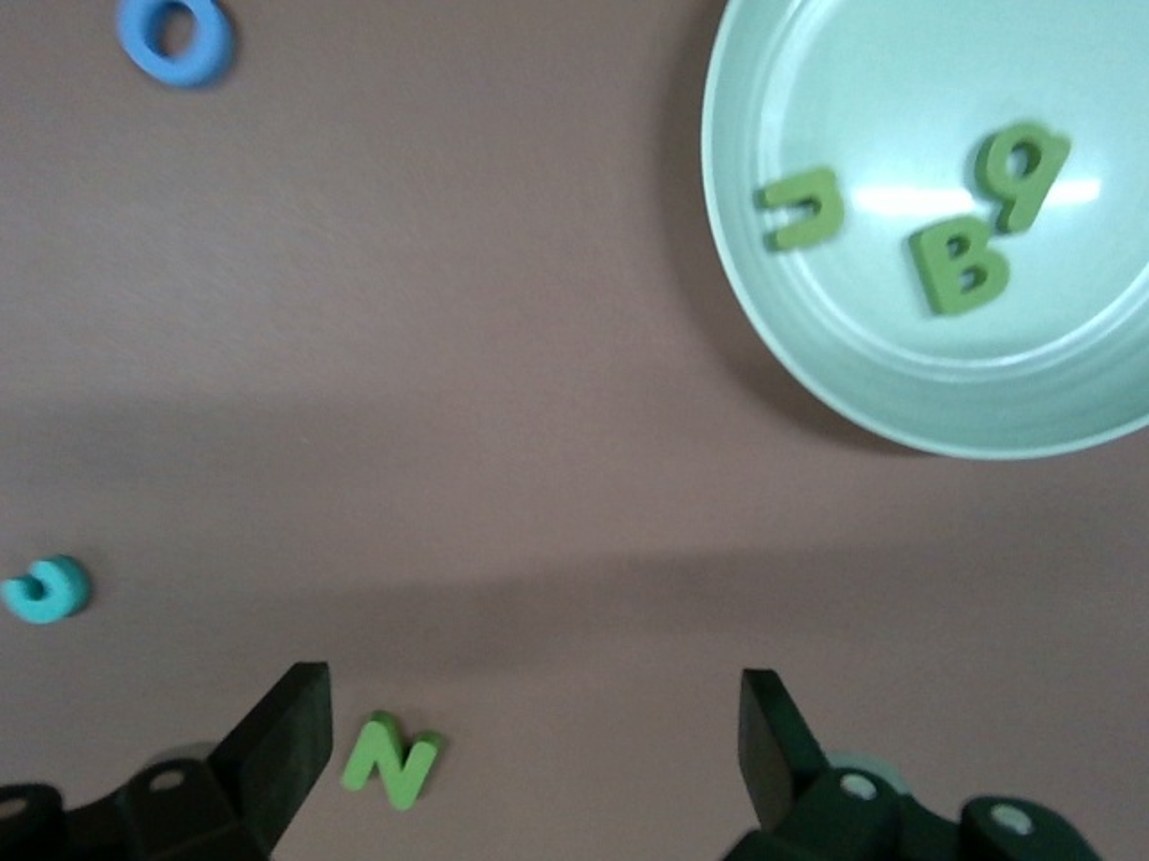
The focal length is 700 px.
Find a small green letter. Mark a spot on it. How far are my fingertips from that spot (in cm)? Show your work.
Where the fingertips would meet: at (536, 701), depth ≈ 16.4 cm
Small green letter: at (963, 273), depth ≈ 23.3 cm
Forward = object depth - fingertip depth = 23.3 - 16.4 = 6.9 cm
Right of the fingertips ≈ 13.9 cm
Down from the fingertips ≈ -11.8 cm
Straight-line distance = √(forward² + right² + down²) = √(6.9² + 13.9² + (-11.8)²) = 19.5 cm
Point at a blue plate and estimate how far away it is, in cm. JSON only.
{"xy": [887, 94], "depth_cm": 22.6}
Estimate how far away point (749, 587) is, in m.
0.259
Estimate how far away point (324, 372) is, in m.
0.248
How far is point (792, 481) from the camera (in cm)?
25.2
